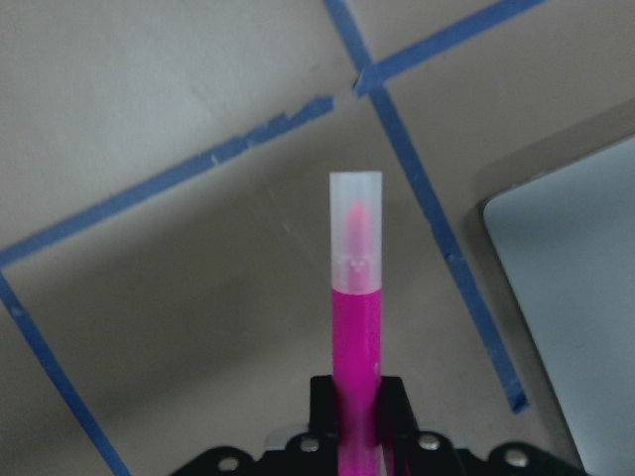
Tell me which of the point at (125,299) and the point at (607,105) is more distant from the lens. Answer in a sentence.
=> I think the point at (125,299).
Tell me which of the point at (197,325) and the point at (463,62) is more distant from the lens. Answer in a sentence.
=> I think the point at (197,325).
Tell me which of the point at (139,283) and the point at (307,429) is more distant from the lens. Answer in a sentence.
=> I think the point at (139,283).
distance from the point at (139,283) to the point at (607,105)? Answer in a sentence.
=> It's about 26.3 cm.
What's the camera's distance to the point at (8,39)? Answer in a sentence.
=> The point at (8,39) sits about 23.5 cm away.
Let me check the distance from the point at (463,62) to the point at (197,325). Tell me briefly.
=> Just about 20.0 cm.
